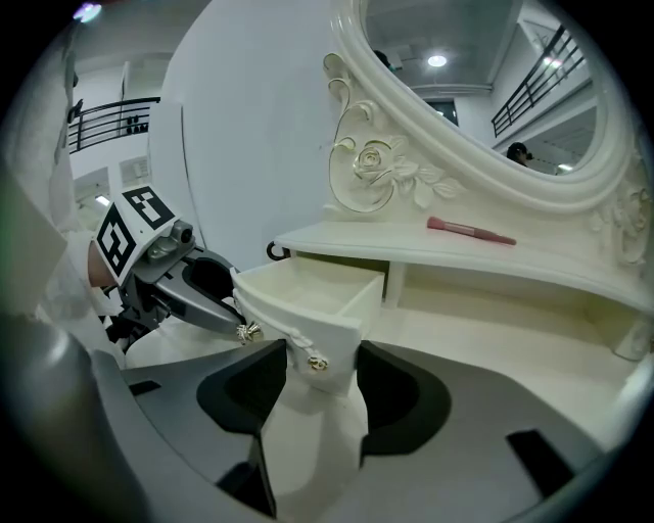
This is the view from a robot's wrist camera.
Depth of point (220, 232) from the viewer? 70.6 cm.
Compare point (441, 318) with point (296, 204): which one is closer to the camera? Point (441, 318).
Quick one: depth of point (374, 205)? 23.8 cm.
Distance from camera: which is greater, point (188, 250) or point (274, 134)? Point (274, 134).
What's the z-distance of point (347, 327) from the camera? 8.3 cm.
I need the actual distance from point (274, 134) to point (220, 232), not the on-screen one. 59.1 cm.
